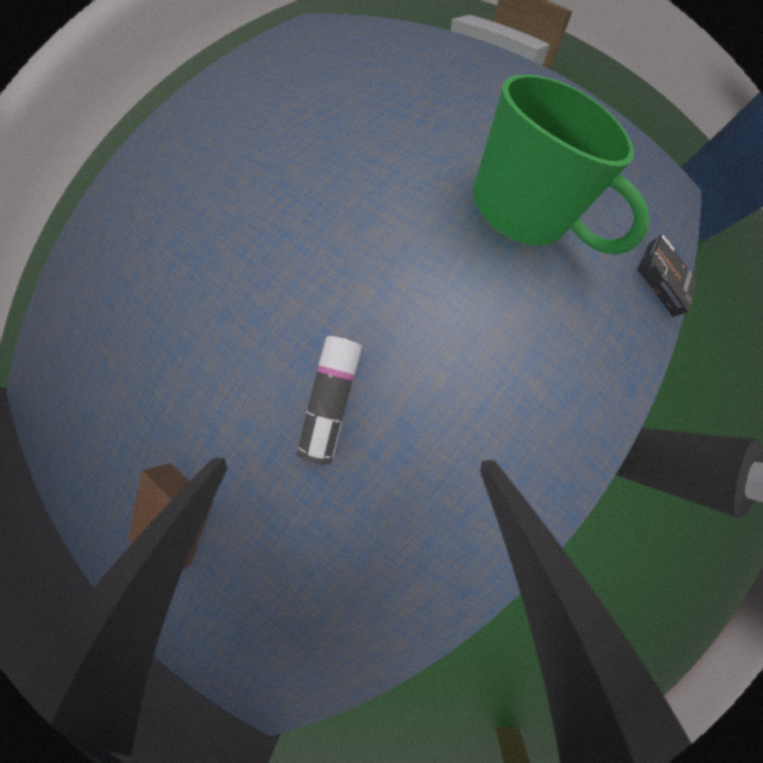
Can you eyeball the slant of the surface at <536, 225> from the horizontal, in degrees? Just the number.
90
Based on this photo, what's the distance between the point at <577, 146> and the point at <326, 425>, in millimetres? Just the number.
243
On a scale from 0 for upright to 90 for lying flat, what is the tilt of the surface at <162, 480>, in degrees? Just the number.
1
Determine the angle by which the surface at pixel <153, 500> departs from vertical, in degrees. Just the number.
90
